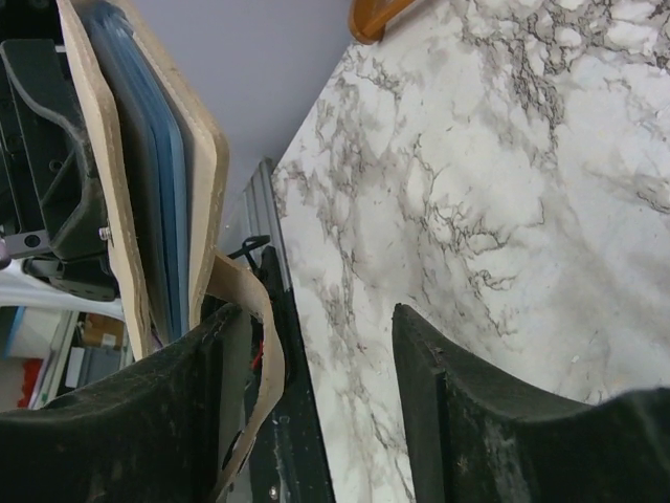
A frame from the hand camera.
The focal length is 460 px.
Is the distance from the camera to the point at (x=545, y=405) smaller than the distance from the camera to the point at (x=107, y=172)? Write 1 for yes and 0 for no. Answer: 1
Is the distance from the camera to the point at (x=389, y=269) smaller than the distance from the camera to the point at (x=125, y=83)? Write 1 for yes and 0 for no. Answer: 0
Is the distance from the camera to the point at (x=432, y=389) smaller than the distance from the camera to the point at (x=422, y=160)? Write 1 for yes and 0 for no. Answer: 1
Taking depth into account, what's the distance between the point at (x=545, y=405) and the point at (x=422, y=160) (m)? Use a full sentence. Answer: The vector from the point at (x=545, y=405) to the point at (x=422, y=160) has a length of 0.328 metres.
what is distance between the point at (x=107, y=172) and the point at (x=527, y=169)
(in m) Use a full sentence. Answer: The point at (x=107, y=172) and the point at (x=527, y=169) are 0.254 metres apart.
